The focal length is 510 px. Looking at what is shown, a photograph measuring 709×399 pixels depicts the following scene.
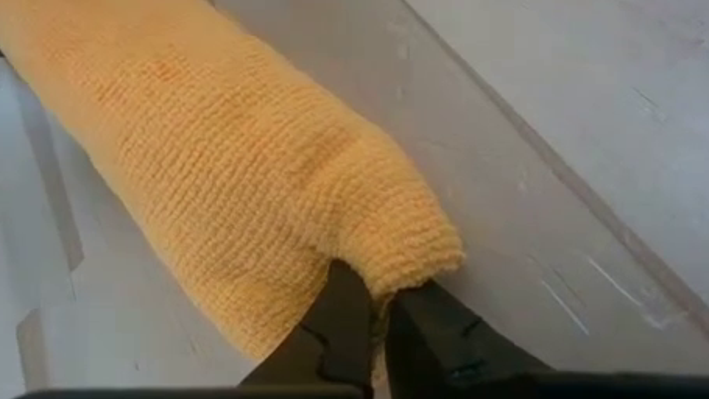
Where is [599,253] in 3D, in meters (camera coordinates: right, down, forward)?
(0.042, 0.009, 0.090)

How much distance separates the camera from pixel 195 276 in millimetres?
103

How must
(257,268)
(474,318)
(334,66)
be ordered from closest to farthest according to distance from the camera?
(474,318) → (257,268) → (334,66)

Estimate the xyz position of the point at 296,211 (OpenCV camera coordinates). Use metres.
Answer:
(-0.011, 0.002, 0.095)

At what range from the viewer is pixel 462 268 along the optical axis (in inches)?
3.91

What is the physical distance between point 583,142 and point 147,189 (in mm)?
87

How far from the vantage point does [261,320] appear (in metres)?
0.100

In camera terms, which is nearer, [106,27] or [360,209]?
[360,209]

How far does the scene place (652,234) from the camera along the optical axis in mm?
87

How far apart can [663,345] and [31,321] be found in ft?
0.574

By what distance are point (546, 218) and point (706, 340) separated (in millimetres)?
30

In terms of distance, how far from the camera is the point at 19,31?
12.7 centimetres

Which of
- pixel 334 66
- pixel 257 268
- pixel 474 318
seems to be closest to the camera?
pixel 474 318

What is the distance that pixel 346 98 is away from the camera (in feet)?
0.385

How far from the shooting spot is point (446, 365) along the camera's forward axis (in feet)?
0.209

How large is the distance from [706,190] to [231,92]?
0.087 m

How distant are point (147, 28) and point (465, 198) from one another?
8.3cm

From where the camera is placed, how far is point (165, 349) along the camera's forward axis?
0.118m

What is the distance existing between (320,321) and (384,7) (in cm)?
7.9

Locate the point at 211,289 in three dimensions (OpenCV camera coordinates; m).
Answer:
(-0.030, 0.019, 0.103)

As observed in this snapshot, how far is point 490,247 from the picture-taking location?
0.098m

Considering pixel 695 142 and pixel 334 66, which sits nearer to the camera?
pixel 695 142

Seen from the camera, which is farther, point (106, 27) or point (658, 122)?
point (106, 27)
